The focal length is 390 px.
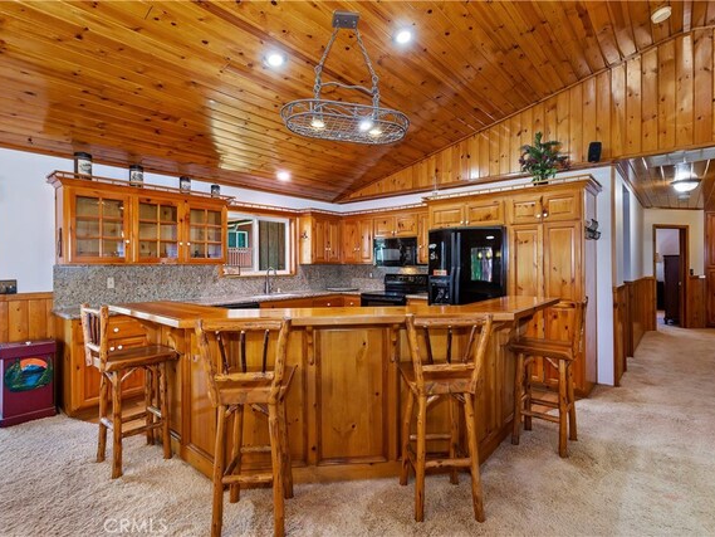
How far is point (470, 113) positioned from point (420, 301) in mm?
2409

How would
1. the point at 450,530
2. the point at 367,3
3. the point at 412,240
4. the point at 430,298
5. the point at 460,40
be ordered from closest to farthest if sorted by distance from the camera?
the point at 450,530
the point at 367,3
the point at 460,40
the point at 430,298
the point at 412,240

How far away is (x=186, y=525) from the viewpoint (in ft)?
6.79

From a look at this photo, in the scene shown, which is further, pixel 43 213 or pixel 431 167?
pixel 431 167

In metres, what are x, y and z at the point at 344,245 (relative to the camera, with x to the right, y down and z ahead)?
(-0.20, -0.37, 6.38)

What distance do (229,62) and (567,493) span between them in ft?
12.6

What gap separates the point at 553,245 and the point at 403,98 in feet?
7.12

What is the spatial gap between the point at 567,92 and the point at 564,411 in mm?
3578

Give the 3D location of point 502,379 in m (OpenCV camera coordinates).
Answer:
(1.07, 0.82, 2.86)

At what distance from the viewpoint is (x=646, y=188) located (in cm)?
588

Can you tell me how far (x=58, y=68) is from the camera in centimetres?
294

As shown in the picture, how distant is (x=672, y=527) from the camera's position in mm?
1944

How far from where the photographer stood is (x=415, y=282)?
5.67m

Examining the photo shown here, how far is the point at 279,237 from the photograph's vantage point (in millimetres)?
6065

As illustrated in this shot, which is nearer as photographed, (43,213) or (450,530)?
(450,530)

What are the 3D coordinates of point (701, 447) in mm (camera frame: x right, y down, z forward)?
(2530, 1310, 2782)

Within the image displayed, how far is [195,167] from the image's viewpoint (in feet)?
15.3

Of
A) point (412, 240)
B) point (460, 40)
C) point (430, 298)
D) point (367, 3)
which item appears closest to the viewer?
point (367, 3)

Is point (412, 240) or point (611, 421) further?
point (412, 240)

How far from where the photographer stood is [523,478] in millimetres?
2419

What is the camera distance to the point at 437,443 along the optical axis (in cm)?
249

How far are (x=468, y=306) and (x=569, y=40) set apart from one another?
2.83 meters

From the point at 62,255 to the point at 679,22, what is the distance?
20.3ft
